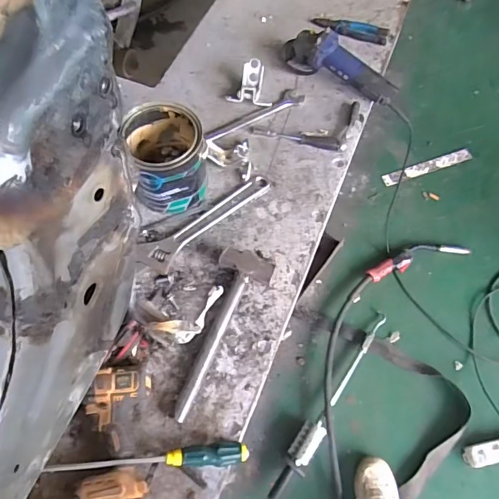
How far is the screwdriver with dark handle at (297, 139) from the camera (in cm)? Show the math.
Opposite edges: (249, 133), (345, 145)
Real size parallel to the image plane ≈ 21.8 cm
Apparent size = √((345 - 249)² + (145 - 133)²) = 97 px
Focal length ≈ 450 px
Distance = focal length × real size / apparent size = 450 × 21.8 / 97 = 101.1 cm
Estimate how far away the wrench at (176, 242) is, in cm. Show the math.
Opposite edges: (137, 263), (270, 186)
Real size parallel to the image plane ≈ 31.4 cm
Apparent size = √((270 - 137)² + (263 - 186)²) = 154 px
Distance = focal length × real size / apparent size = 450 × 31.4 / 154 = 91.8 cm
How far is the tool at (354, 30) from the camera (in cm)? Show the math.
Opposite edges: (310, 20), (387, 37)
Real size parallel to the image plane ≈ 21.5 cm
Apparent size = √((387 - 310)² + (37 - 20)²) = 79 px
Distance = focal length × real size / apparent size = 450 × 21.5 / 79 = 122.5 cm
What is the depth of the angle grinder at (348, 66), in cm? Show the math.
Opposite edges: (285, 43), (397, 88)
Real size parallel to the image plane ≈ 29.0 cm
Apparent size = √((397 - 285)² + (88 - 43)²) = 121 px
Distance = focal length × real size / apparent size = 450 × 29.0 / 121 = 107.9 cm
